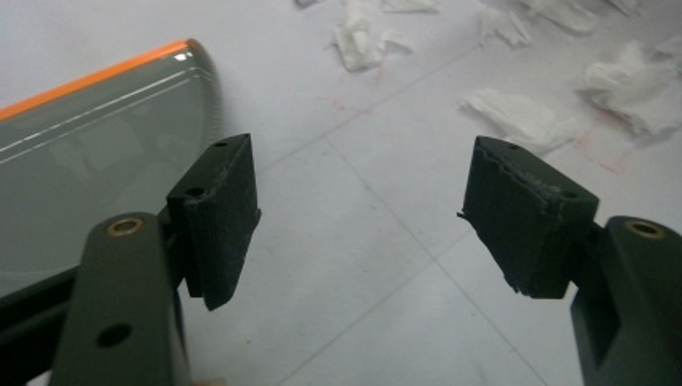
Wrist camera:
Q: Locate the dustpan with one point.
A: (x=87, y=137)
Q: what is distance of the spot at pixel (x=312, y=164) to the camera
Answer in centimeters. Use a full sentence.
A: The depth at the spot at pixel (x=312, y=164) is 19.5 cm.
